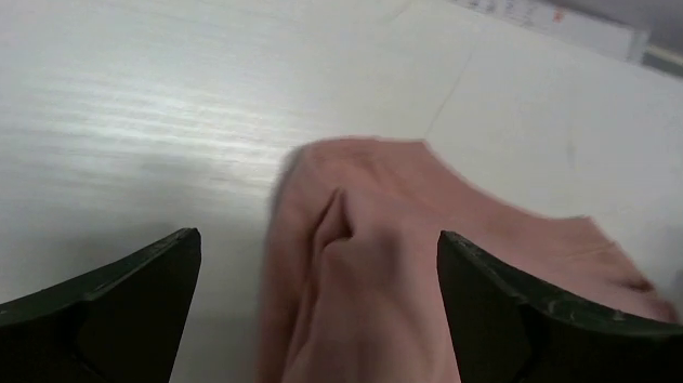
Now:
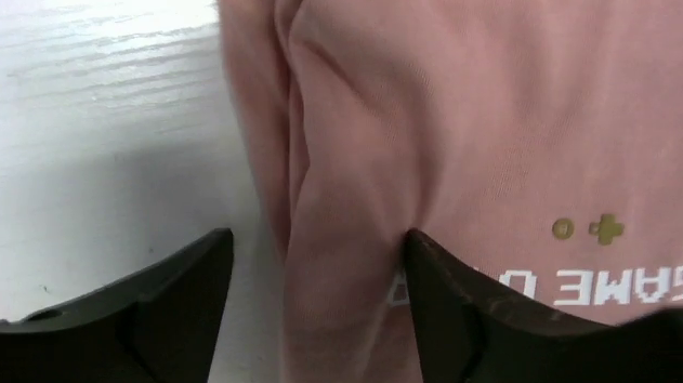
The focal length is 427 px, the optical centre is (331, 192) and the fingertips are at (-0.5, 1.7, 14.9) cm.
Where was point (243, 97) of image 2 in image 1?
[270, 278]
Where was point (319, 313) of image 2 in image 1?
out of view
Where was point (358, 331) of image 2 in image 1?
out of view
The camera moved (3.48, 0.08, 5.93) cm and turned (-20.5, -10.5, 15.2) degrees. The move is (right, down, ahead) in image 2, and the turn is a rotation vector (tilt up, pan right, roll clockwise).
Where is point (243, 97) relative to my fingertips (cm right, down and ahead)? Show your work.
In image 1: (270, 278)
Lens distortion: small
Without the rotation = (270, 278) rotated by (20.5, 10.5, -15.2) degrees = (353, 127)
Shift in x = 353 - 243 = 110 px
Pixels from centre = 353 - 331 = 22 px
Depth = (focal length · move right - pixels from centre · move ahead) / shift = (427 · 3.48 - 22 · 5.93) / 110 = (1485.96 - 130.46) / 110 = 1355.5 / 110 = 12.3 cm
Right of the camera = (x - centre x) · depth / focal length = (243 - 331) · 12.3 / 427 = -2.5 cm
Down from the camera = (y - centre y) · depth / focal length = (97 - 192) · 12.3 / 427 = -2.7 cm
From the fingertips = (right, down, depth) - fingertips = (-2.5, -2.7, 12.3) - (-0.5, 1.7, 14.9) = (-2.0, -4.4, -2.6) cm
If I closed now, would that point be between the fingertips? no
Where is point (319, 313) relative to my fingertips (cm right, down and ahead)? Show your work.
In image 1: out of view, so can't triangulate
Depth ≈ 13.1 cm
Right of the camera = (x - centre x) · depth / focal length = (319 - 331) · 13.1 / 427 = -0.4 cm
Down from the camera = (y - centre y) · depth / focal length = (313 - 192) · 13.1 / 427 = 3.7 cm
From the fingertips = (right, down, depth) - fingertips = (-0.4, 3.7, 13.1) - (-0.5, 1.7, 14.9) = (0.1, 2.0, -1.8) cm
If I closed now, would that point be between the fingertips? maybe
